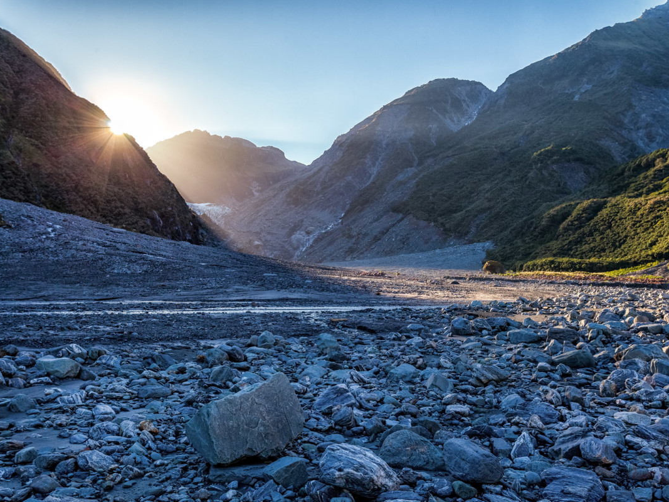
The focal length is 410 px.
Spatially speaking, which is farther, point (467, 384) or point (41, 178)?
point (41, 178)

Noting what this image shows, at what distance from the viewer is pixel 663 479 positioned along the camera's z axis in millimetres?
3405

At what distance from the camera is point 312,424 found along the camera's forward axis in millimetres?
4663

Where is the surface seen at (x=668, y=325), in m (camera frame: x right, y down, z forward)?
(7.21, 1.62, 8.68)

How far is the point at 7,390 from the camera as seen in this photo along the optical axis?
5.41 metres

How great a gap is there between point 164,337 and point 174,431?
5.49m

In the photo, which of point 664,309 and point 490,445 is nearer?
point 490,445

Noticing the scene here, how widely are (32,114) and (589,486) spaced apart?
51.2m

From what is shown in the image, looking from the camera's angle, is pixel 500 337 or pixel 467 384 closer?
pixel 467 384

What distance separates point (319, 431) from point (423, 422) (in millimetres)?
1155

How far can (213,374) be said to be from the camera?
6.03 metres

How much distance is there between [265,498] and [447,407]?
8.69ft

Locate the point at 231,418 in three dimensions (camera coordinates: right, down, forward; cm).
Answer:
(-91, 149, 372)

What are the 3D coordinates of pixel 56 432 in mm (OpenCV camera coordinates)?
(-2789, 1821, 4263)

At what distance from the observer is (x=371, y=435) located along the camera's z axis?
443 centimetres

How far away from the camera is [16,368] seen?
19.8ft

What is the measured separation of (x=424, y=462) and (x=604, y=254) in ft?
130

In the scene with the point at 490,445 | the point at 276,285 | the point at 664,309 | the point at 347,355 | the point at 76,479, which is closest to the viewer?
the point at 76,479

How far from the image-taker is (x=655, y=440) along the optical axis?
4.01 m

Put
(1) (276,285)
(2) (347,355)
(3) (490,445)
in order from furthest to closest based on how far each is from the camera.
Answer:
(1) (276,285)
(2) (347,355)
(3) (490,445)

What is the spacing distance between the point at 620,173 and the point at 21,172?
64068 mm

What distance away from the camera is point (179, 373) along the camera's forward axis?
6576mm

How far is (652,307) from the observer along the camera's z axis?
1383 centimetres
